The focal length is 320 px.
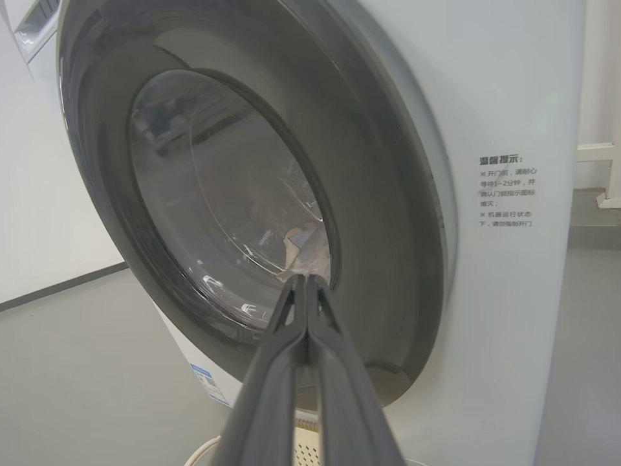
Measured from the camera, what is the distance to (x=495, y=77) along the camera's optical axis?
0.184 metres

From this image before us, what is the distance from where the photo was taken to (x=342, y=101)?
203 mm

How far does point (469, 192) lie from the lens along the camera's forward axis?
21.8 cm

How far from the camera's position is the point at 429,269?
223 mm

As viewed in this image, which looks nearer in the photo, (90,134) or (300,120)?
(300,120)

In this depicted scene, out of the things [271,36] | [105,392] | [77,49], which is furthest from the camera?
[105,392]

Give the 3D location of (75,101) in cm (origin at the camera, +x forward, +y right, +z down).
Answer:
(35.7, -27.0, -15.2)

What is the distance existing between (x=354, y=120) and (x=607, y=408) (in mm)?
648

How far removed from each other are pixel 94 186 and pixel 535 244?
49.4 centimetres

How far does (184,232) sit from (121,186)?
103 millimetres

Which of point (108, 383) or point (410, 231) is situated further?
point (108, 383)

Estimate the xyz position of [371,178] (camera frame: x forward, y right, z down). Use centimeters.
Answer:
(21.5, 4.0, -3.6)

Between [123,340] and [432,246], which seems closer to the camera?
[432,246]

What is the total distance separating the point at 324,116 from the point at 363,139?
3.1 cm

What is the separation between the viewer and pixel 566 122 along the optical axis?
0.176 metres

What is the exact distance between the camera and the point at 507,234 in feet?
0.711

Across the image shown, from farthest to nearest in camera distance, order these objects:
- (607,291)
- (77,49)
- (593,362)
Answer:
(607,291) > (593,362) > (77,49)

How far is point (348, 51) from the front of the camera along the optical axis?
191 mm

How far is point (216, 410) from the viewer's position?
2.300 ft

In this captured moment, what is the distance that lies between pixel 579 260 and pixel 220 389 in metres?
0.955

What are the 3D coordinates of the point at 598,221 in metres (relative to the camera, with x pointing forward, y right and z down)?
(0.870, 0.781, -0.031)

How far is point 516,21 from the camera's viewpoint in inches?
6.66

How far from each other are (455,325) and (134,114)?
40.1 centimetres
